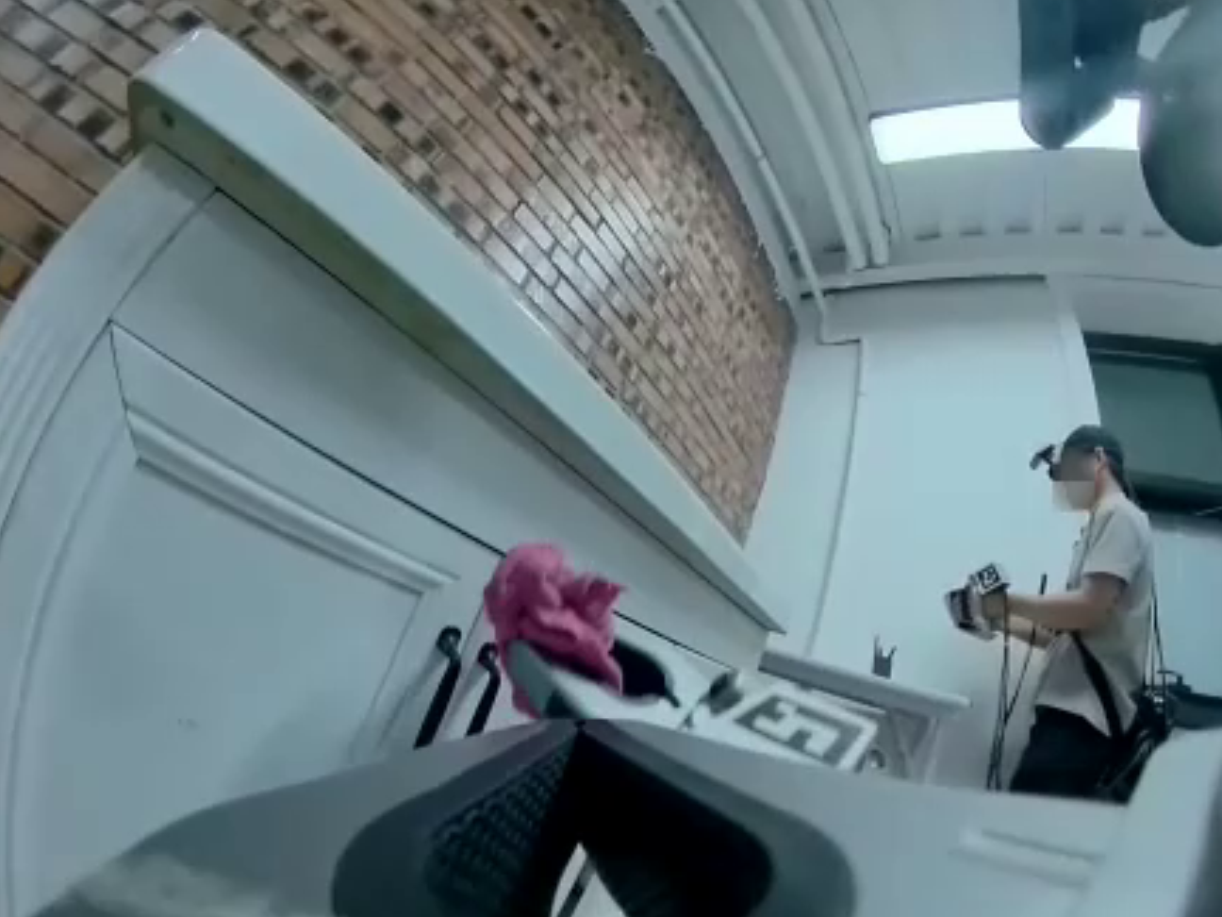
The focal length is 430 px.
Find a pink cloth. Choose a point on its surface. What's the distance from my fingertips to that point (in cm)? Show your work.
Where the fingertips would meet: at (594, 696), depth ≈ 11.0 cm
Pink cloth: at (547, 607), depth ≈ 22.9 cm
Ahead = object depth - fingertip depth = 22.9 - 11.0 = 11.9 cm
Right of the fingertips ≈ -1.8 cm
Down from the fingertips ≈ 0.5 cm
Straight-line distance = √(ahead² + right² + down²) = √(11.9² + (-1.8)² + 0.5²) = 12.0 cm
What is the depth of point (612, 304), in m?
1.061
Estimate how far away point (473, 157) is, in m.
0.736
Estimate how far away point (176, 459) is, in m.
0.171
